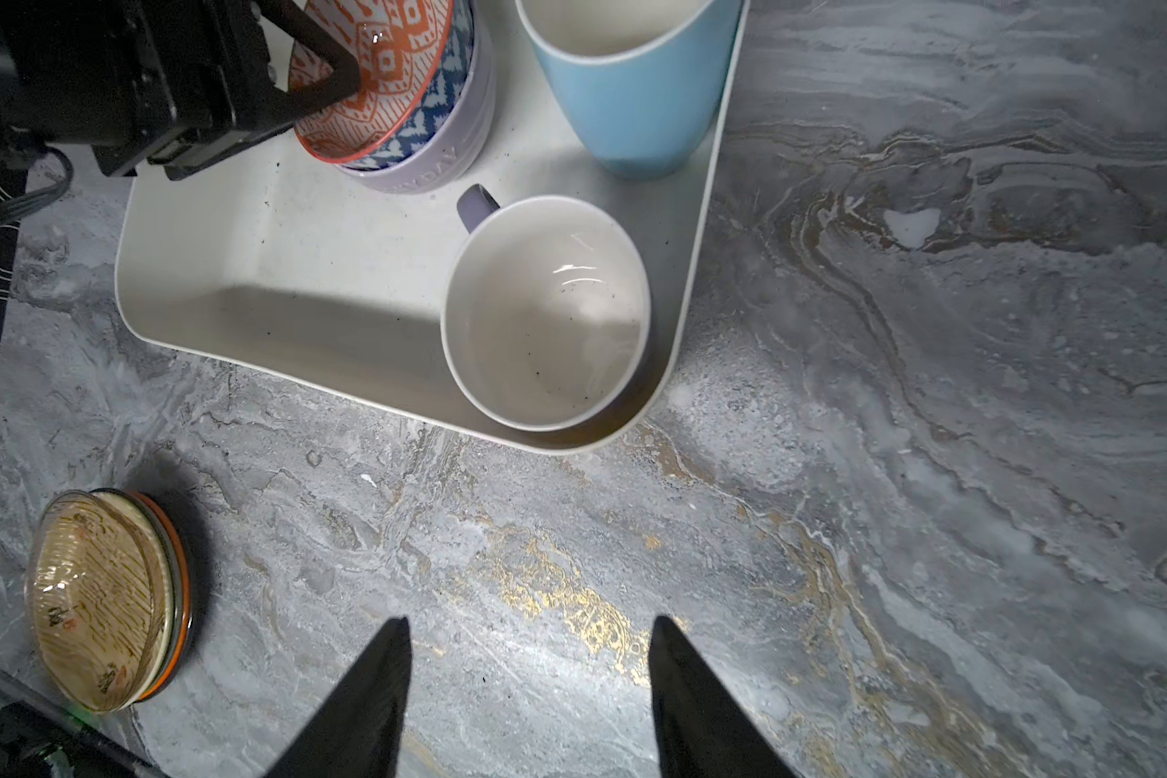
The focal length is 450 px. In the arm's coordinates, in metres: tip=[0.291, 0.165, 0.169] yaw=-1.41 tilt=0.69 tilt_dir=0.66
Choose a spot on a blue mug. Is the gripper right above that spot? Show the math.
Blue mug: at (632, 59)
Spot straight below the gripper: (631, 524)
Error right in the picture ≈ 0.021 m
Error up in the picture ≈ 0.162 m
Picture right, in the arm's axes = (cos(yaw), sin(yaw)) = (cos(-1.41), sin(-1.41)) = (0.160, -0.987)
Picture up, in the arm's axes = (-sin(yaw), cos(yaw)) = (0.987, 0.160)
Move = error right × picture right + error up × picture up = 0.021 × (0.160, -0.987) + 0.162 × (0.987, 0.160) = (0.163, 0.005) m
Goal = tip + move = (0.291, 0.165) + (0.163, 0.005) = (0.454, 0.170) m
Length of the move = √(0.163² + 0.005²) = 0.163 m
Lined up (within 0.02 m)? 0.163 ≥ 0.02, so no
